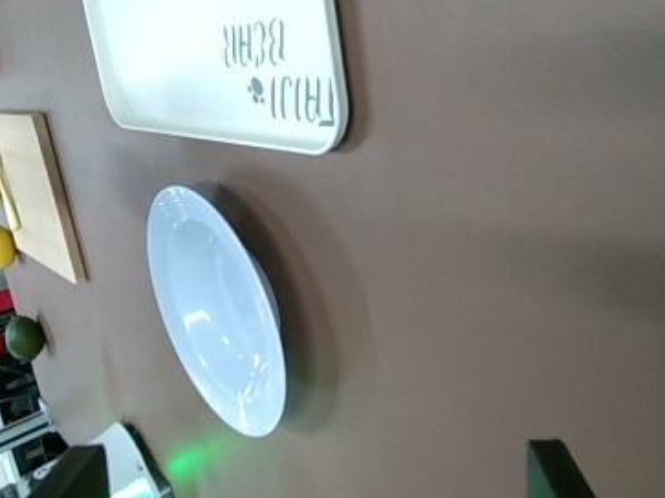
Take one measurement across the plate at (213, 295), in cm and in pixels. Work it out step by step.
Real size ~ 21.3 cm
Opposite edges: (166, 188), (270, 431)
Size in the image = sqrt((270 - 166)**2 + (431 - 188)**2) = 264 px
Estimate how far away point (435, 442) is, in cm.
45.4
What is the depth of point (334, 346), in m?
0.518
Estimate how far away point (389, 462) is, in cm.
50.2
